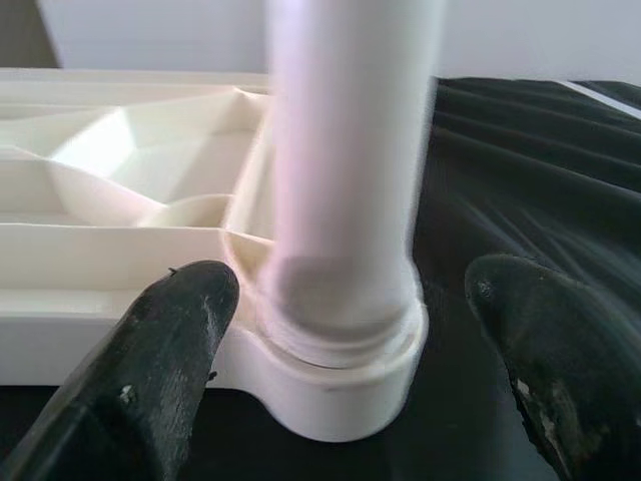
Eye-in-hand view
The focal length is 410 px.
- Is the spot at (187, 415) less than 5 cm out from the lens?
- No.
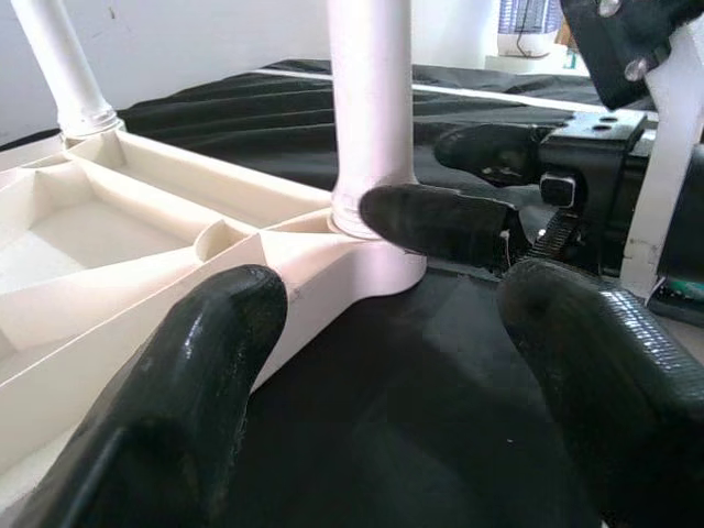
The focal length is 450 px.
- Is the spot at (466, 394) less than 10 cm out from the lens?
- No.
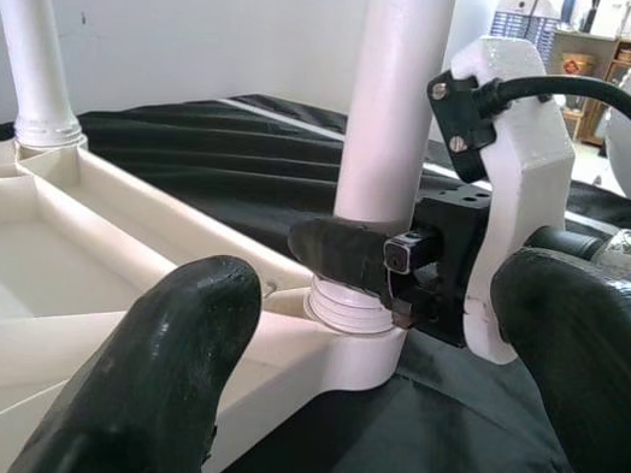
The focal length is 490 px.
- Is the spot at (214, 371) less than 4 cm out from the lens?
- No.
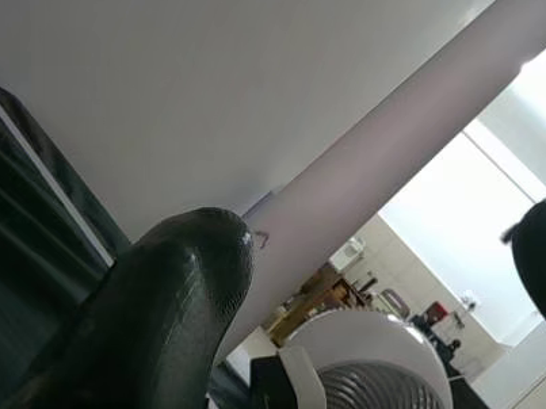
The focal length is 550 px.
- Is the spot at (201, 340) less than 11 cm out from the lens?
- Yes.
